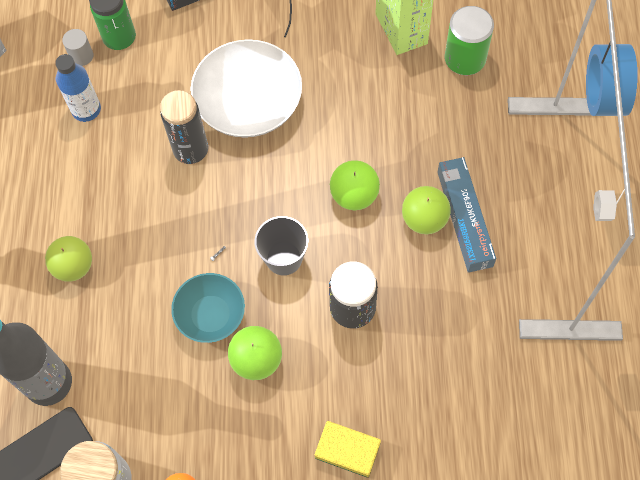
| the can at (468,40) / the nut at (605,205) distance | 0.48 metres. |
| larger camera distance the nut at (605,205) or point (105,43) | Point (105,43). |
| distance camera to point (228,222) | 1.73 metres. |
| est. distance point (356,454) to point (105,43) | 0.86 metres. |
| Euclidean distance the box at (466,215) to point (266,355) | 0.40 metres. |
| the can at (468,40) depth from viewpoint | 1.73 metres. |
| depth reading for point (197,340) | 1.61 metres. |
